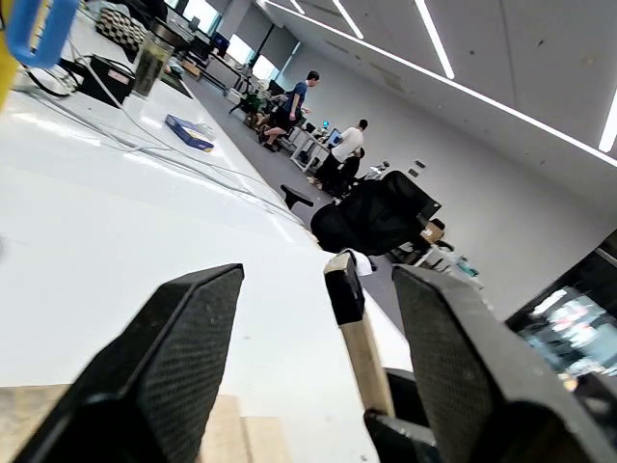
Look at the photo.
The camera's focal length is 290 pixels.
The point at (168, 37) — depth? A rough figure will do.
Around 71 cm.
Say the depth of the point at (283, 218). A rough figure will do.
Around 73 cm.
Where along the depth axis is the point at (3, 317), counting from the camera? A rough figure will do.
Around 19 cm.
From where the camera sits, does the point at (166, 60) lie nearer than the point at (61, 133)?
No.
